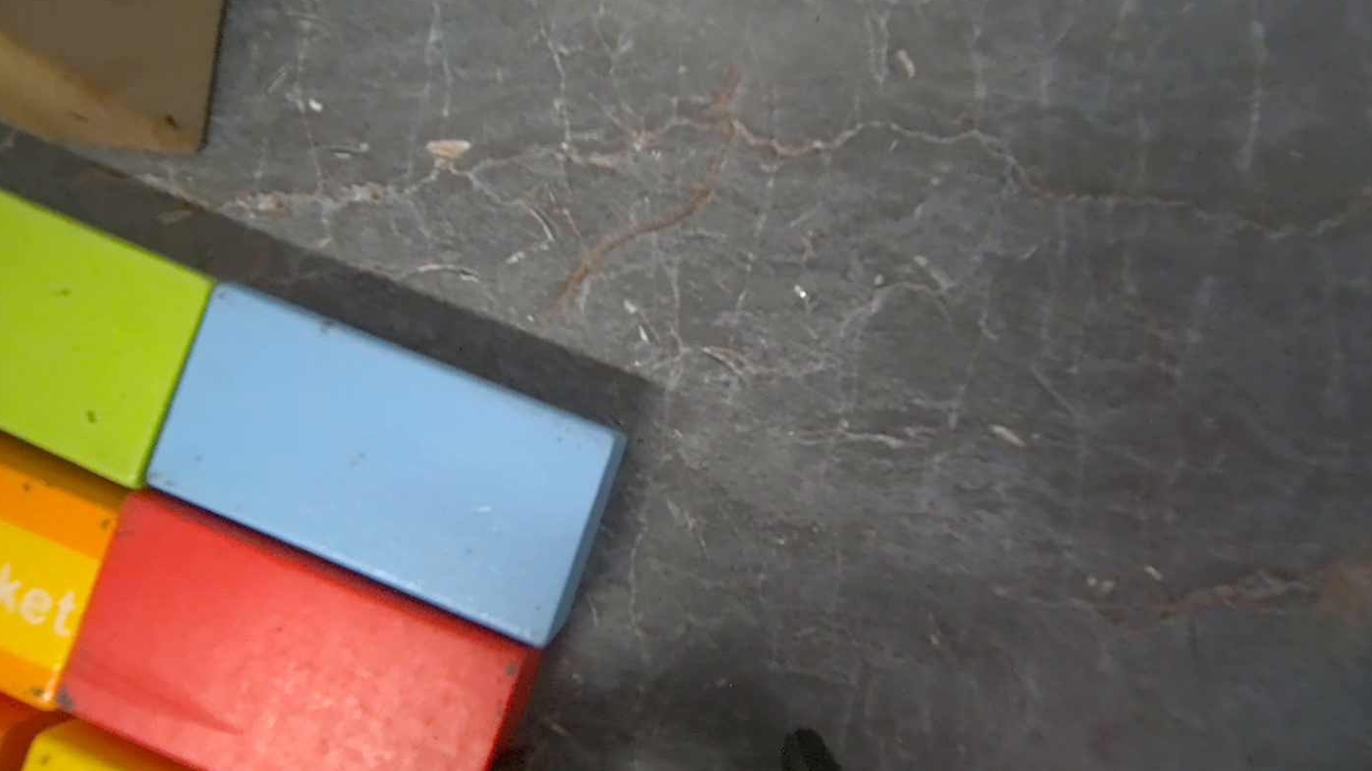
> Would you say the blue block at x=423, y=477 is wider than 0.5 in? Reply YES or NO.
YES
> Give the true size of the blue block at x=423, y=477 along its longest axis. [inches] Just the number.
2.4
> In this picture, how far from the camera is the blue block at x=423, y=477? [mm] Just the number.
88
